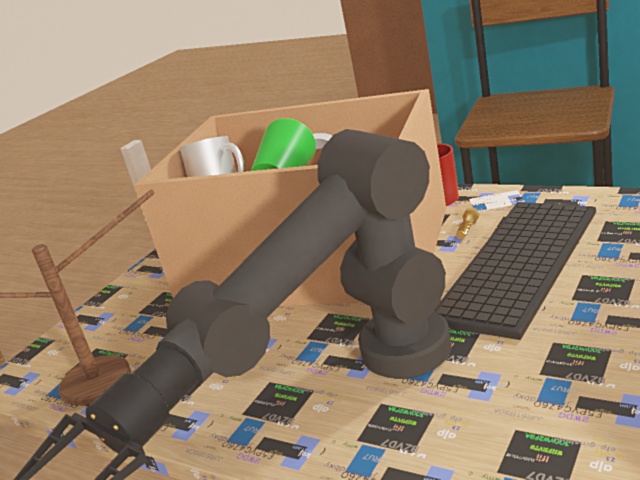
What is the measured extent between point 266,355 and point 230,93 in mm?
4389

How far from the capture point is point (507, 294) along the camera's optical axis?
1016mm

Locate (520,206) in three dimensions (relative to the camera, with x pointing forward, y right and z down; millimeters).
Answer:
(1238, 332, -56)

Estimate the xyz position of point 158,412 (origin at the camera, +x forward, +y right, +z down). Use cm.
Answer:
(78.5, -17.0, 18.1)

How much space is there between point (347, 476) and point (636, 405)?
0.321 meters

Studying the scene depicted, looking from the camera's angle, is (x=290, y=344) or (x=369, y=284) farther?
(x=290, y=344)

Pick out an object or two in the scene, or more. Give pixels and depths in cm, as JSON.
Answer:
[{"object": "keyboard", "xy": [515, 269], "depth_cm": 107.1}, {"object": "bolt", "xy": [467, 222], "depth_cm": 122.3}]

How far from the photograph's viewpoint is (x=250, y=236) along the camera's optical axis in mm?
1101

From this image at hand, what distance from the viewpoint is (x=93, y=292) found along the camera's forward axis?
9.509 feet

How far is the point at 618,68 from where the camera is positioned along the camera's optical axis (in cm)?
247.5

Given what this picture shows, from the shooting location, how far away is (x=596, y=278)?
1.036 meters

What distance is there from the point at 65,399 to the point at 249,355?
12.47 inches

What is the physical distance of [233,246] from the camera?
1.118 m

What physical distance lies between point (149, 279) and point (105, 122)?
4189mm

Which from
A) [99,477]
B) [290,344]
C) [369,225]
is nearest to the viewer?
[99,477]

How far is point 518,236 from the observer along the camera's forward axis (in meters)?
1.156

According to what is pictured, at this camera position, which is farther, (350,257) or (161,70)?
(161,70)

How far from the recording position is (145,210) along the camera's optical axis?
3.705 ft
